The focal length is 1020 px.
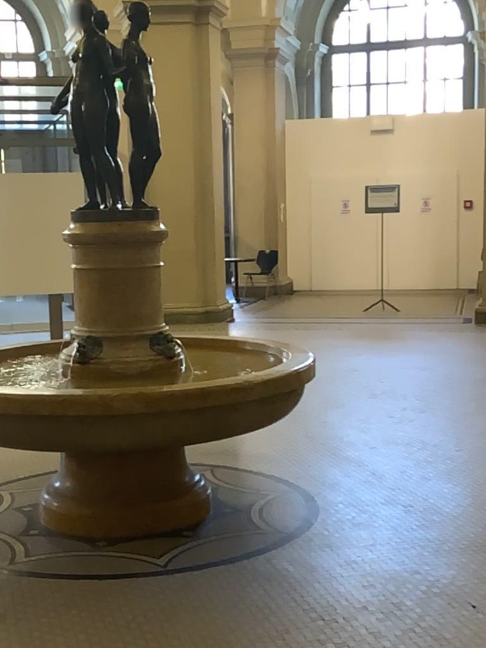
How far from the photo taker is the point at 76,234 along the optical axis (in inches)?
193

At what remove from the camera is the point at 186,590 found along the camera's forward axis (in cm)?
412

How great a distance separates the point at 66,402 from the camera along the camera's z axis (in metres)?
4.40

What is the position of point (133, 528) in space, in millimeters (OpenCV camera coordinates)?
(-511, 955, 4755)

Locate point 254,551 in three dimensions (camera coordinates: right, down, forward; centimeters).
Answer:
(5, 102, 455)

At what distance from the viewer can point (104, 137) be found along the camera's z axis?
4.90m

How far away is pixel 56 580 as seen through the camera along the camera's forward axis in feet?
13.8

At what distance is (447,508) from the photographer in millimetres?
5006

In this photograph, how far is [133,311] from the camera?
195 inches

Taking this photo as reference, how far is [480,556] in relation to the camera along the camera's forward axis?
438cm

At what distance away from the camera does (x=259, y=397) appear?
4.64m
